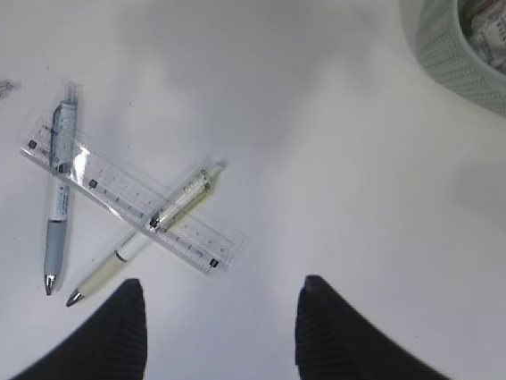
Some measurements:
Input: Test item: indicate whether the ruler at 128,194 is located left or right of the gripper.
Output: Left.
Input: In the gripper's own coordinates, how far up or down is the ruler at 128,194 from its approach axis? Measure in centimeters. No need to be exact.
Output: Down: 5 centimeters.
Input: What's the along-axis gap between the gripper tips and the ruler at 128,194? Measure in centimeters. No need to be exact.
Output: 19 centimeters.
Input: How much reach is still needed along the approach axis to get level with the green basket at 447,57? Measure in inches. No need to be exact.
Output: 5 inches.
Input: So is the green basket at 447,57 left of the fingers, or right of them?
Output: Right.
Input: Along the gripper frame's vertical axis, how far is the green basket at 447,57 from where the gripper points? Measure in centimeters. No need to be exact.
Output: Up: 5 centimeters.
